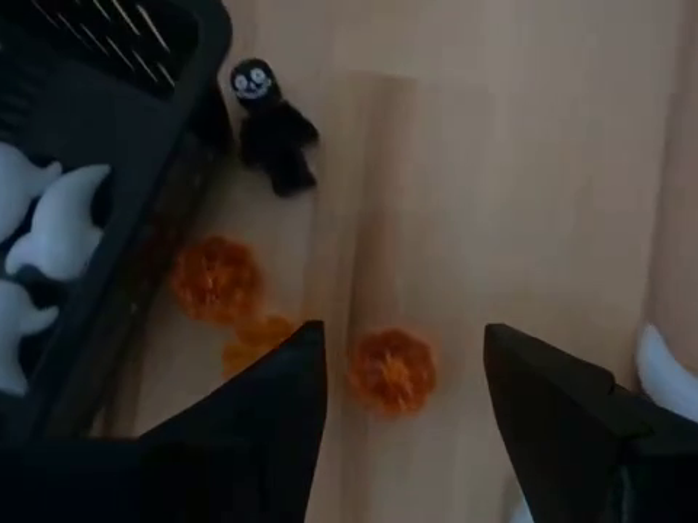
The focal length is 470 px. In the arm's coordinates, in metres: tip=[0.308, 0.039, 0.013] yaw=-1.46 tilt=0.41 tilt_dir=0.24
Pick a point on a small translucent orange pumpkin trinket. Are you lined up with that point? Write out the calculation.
Small translucent orange pumpkin trinket: pixel (393, 371)
Spot straight below the gripper: (417, 340)
Error right in the picture ~ -0.006 m
Error up in the picture ~ -0.008 m
Picture right, in the arm's axes = (cos(yaw), sin(yaw)) = (cos(-1.46), sin(-1.46)) = (0.111, -0.994)
Picture up, in the arm's axes = (-sin(yaw), cos(yaw)) = (0.994, 0.111)
Move = error right * picture right + error up * picture up = -0.006 * (0.111, -0.994) + (-0.008) * (0.994, 0.111) = (-0.009, 0.005) m
Target = tip + move = (0.308, 0.039) + (-0.009, 0.005) = (0.299, 0.044) m
Length of the move = sqrt((-0.009)**2 + 0.005**2) = 0.010 m
Lined up (within 0.02 m)? 0.010 < 0.02, so yes
